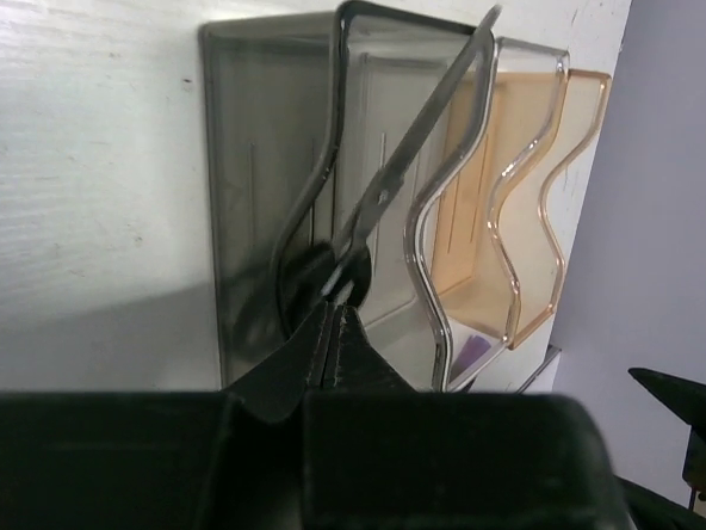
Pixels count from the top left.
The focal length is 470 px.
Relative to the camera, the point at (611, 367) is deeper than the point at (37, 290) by 523 mm.
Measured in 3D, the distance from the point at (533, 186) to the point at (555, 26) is 134 mm.
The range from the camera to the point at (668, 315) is 593 mm.
